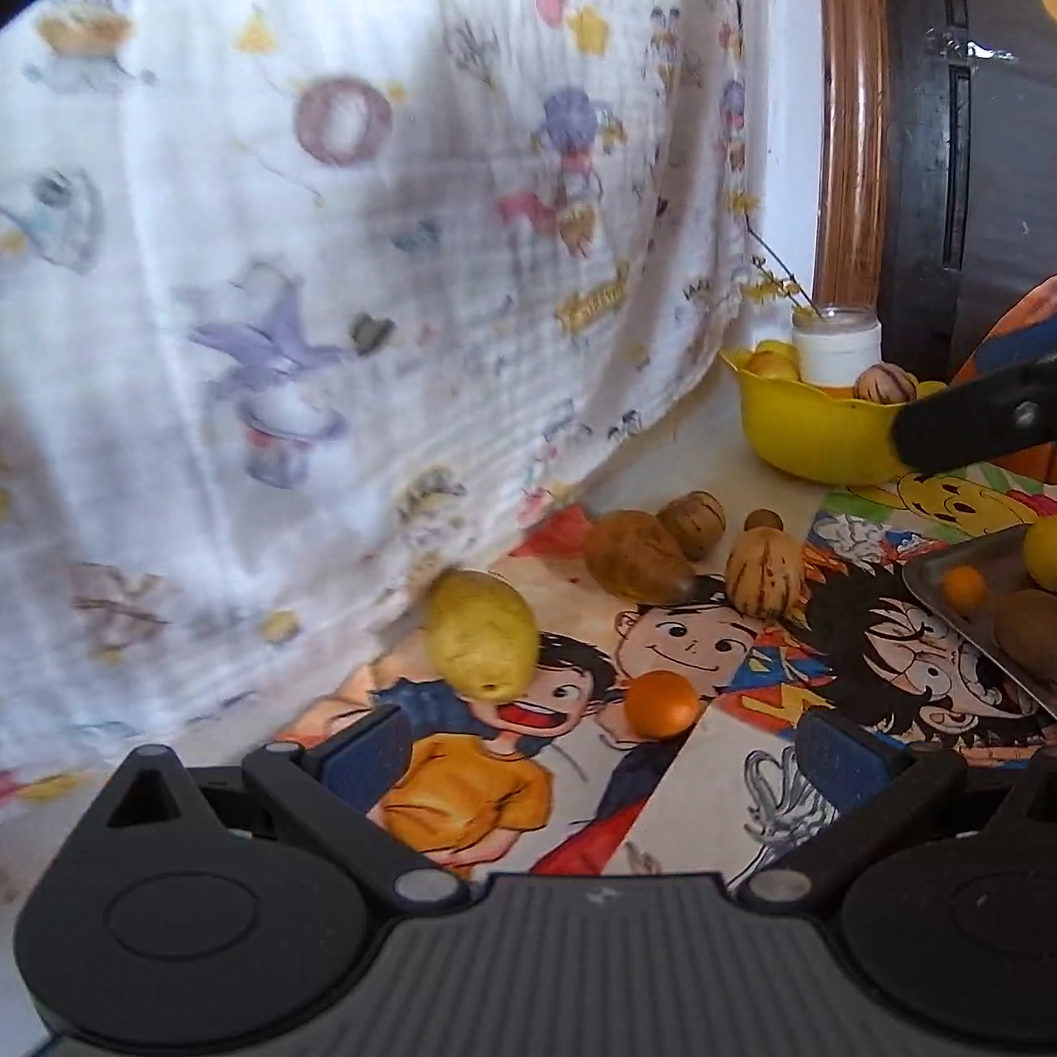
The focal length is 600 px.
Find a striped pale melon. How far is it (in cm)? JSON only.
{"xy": [763, 571], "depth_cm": 33.6}
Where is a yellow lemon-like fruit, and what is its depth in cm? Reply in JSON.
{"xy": [481, 623], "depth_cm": 26.4}
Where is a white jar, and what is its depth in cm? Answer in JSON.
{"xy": [837, 346], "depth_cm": 46.5}
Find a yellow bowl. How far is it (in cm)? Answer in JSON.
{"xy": [819, 436], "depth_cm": 47.9}
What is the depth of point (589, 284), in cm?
28.3
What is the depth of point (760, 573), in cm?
33.7
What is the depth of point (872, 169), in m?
0.51
